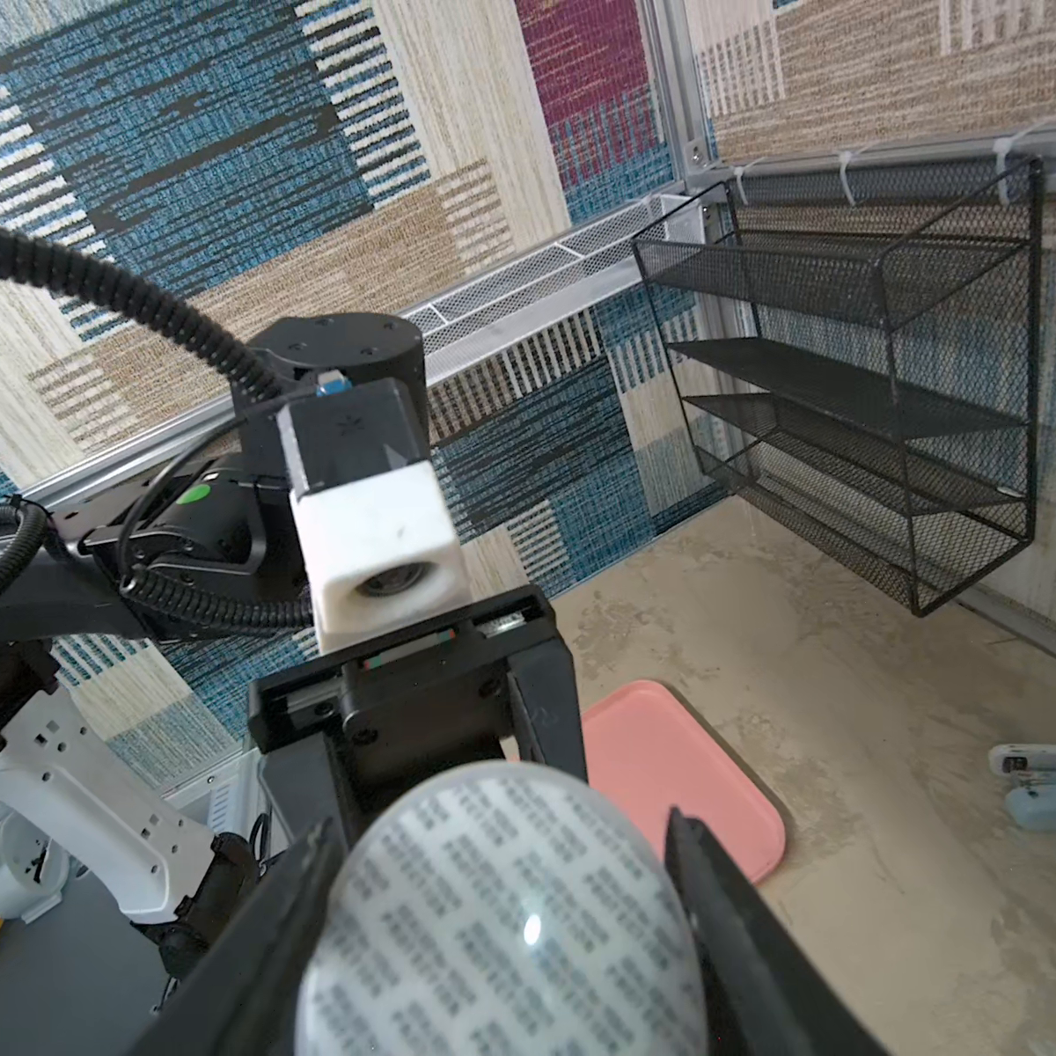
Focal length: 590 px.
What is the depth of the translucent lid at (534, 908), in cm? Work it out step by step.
Physical span ≈ 4.5 cm
Edge pixels: (328, 908), (680, 908)
Span in the image = 680 - 328 = 352 px
Depth = focal length · physical span / span in the image = 590 · 4.5 / 352 = 7.5 cm
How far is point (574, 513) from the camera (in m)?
0.87
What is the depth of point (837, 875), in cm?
45.1
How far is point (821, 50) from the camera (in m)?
0.51
